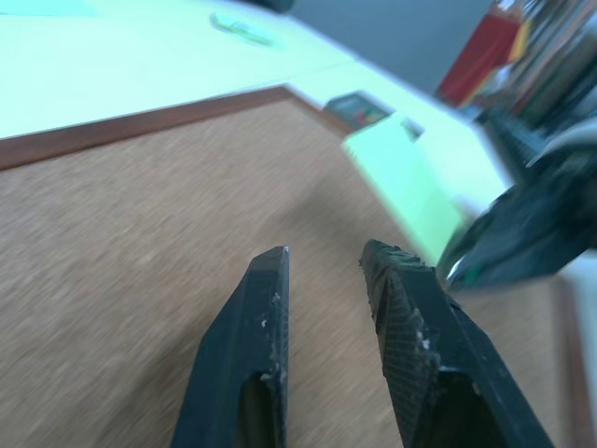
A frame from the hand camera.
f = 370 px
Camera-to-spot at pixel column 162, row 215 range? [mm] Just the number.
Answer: 165
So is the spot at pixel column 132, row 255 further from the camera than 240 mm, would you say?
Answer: no
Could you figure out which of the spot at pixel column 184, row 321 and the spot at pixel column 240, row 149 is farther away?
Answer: spot at pixel column 240, row 149
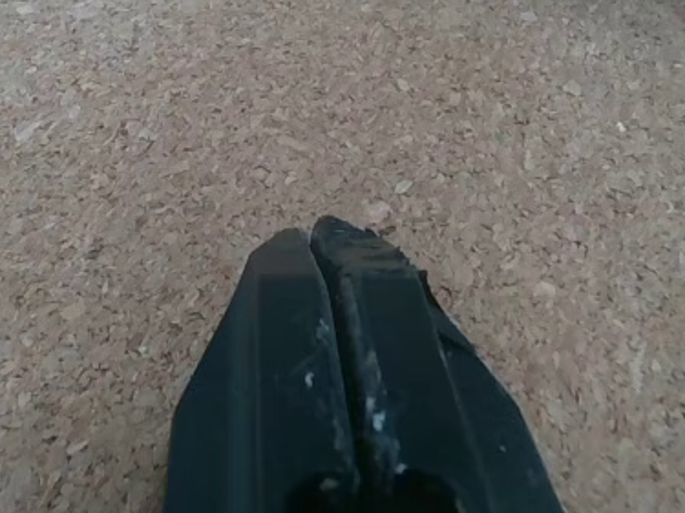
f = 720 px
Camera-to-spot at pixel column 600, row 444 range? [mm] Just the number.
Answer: 95
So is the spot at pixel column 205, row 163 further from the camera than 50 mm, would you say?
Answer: yes
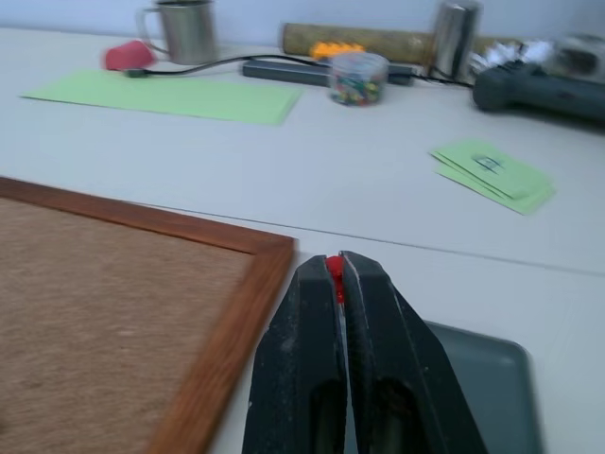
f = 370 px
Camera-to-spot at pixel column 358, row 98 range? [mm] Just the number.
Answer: 395
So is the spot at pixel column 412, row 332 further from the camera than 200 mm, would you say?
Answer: no
